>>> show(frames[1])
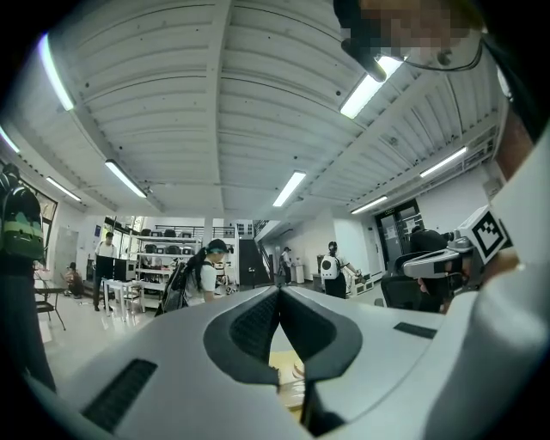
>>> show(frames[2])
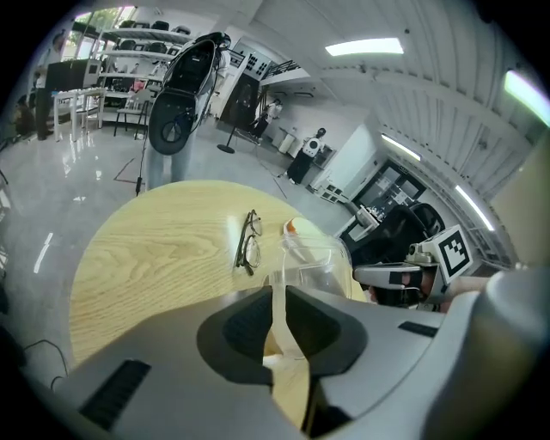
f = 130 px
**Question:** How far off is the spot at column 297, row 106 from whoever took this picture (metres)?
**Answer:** Around 3.90 metres

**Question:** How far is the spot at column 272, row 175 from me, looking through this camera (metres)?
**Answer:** Around 2.82 metres

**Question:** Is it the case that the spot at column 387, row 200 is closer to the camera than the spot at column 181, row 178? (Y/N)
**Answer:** N

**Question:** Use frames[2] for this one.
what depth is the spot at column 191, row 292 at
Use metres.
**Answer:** Around 0.14 metres

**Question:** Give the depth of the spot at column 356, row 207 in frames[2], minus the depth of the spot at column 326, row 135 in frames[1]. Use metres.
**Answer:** 3.04 metres

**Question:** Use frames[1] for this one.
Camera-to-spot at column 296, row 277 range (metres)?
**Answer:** Around 4.89 metres

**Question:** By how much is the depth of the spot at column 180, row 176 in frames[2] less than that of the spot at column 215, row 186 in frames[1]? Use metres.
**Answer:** 1.23 metres

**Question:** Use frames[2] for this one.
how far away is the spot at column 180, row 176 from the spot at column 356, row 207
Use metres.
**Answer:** Around 5.49 metres

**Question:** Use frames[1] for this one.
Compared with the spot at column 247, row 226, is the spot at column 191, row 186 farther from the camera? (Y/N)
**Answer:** N

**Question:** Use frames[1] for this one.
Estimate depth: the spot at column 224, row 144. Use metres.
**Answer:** Around 1.70 metres

